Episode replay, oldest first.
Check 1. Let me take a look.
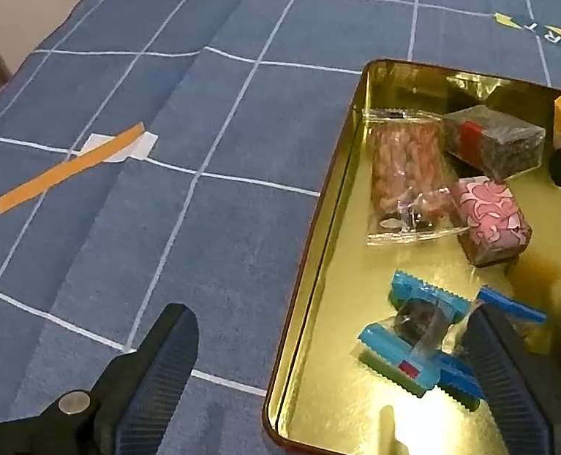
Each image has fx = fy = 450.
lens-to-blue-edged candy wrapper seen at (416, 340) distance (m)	0.202
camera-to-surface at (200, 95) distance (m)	0.344
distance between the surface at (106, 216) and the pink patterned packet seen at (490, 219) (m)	0.238
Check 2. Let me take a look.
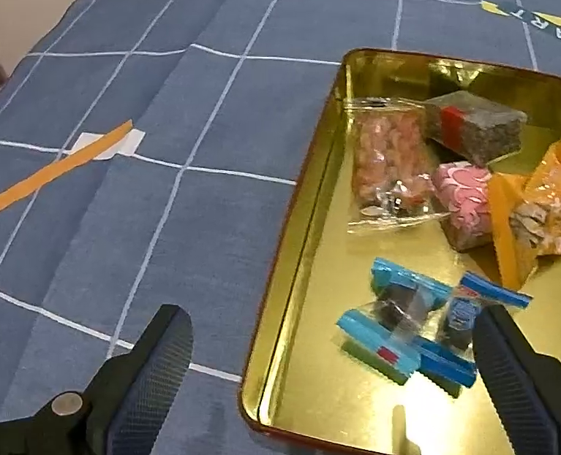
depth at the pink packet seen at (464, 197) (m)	0.233
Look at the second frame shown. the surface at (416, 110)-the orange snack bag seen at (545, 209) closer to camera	orange snack bag seen at (545, 209)
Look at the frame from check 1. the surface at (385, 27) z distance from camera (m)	0.376
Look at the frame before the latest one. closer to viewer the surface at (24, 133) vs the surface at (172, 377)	surface at (172, 377)
